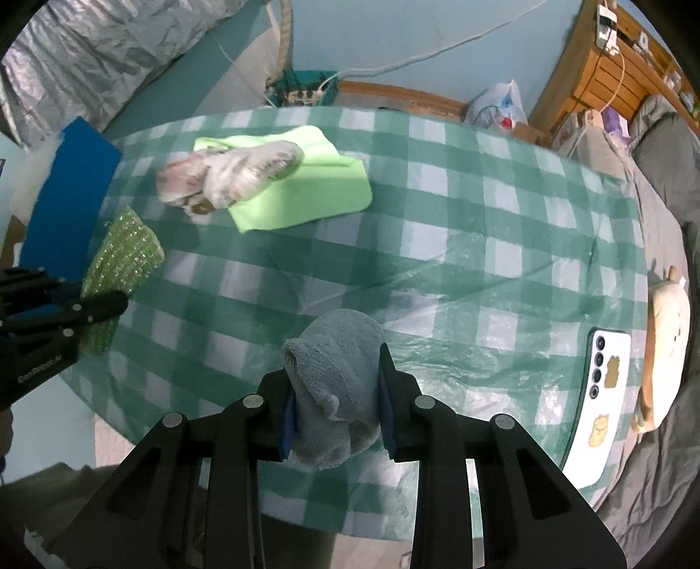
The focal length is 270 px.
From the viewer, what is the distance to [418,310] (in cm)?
18.6

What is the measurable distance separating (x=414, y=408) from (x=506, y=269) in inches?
6.40

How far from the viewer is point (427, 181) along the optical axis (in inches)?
8.12

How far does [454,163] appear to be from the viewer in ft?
0.679

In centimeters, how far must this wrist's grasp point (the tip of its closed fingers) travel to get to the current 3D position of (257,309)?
9.7

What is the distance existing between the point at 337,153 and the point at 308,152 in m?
0.026

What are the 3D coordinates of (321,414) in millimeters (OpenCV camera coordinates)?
(-6, 46, 87)

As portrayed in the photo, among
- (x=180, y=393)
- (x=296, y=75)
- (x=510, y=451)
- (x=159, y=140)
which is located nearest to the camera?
(x=510, y=451)

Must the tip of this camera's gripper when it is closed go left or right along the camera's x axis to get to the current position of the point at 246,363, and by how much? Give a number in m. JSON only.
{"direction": "left", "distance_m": 0.072}

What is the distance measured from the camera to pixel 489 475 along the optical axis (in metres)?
0.051

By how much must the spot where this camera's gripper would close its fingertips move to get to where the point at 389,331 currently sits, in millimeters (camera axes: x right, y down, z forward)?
(34, -3, 56)

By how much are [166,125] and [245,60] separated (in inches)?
32.22

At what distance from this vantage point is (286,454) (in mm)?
67

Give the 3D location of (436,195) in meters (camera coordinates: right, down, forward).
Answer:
(0.080, -0.071, 0.203)

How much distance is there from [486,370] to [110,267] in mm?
277

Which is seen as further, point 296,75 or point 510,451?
point 296,75

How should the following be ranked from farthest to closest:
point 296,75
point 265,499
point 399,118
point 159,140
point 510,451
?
1. point 296,75
2. point 159,140
3. point 399,118
4. point 265,499
5. point 510,451

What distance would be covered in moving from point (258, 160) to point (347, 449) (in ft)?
0.644

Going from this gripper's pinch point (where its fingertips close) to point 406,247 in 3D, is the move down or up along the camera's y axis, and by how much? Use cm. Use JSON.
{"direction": "up", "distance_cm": 6.4}

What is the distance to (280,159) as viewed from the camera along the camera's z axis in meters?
0.176

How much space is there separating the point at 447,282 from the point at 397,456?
14.8 cm

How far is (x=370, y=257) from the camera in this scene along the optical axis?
19.9 centimetres

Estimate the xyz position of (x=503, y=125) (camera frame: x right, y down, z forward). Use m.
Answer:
(0.564, -0.539, 0.677)

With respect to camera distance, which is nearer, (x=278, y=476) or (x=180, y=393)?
(x=278, y=476)

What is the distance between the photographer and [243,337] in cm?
19.7

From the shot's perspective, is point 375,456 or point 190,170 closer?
point 375,456

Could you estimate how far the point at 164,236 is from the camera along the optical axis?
22.8 centimetres
